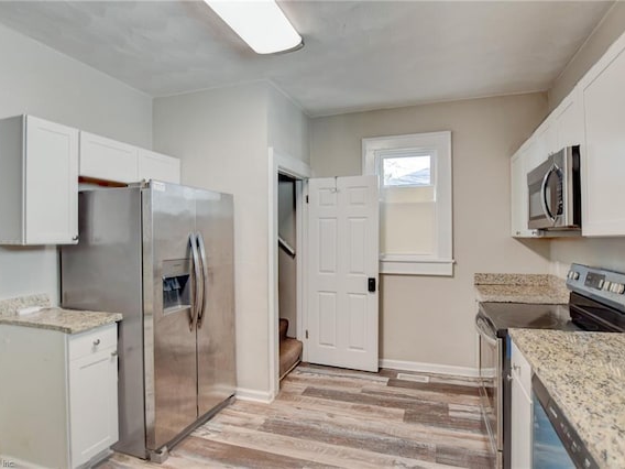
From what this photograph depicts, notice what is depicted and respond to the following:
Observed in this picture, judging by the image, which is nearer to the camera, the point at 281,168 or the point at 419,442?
the point at 419,442

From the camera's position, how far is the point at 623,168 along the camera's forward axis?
1.27 m

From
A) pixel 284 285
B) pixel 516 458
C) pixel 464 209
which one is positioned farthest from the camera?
pixel 284 285

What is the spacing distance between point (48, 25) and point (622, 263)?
371 cm

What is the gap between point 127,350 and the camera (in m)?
2.15

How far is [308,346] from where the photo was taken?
3.62 metres

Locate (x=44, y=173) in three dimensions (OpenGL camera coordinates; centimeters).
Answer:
(-162, 37, -207)

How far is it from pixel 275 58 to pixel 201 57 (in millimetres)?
548

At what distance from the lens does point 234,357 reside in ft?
9.45

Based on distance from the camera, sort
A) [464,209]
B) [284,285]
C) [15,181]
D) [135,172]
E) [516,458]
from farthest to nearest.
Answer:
1. [284,285]
2. [464,209]
3. [135,172]
4. [15,181]
5. [516,458]

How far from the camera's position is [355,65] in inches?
101

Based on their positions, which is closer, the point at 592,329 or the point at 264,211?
the point at 592,329

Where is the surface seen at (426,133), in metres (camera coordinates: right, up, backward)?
(1.17, 1.03, -3.32)

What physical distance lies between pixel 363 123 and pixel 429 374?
2719 mm

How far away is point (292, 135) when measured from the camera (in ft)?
10.8

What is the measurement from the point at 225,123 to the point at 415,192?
2.00 m

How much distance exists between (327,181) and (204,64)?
155 centimetres

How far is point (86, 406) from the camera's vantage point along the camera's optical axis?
77.6 inches

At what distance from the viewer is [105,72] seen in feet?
8.98

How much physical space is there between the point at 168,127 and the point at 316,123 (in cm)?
154

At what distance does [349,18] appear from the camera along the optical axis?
1.99 meters

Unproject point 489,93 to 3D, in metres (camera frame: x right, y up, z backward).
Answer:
(1.68, 1.34, -3.04)

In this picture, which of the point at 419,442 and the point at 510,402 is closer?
the point at 510,402
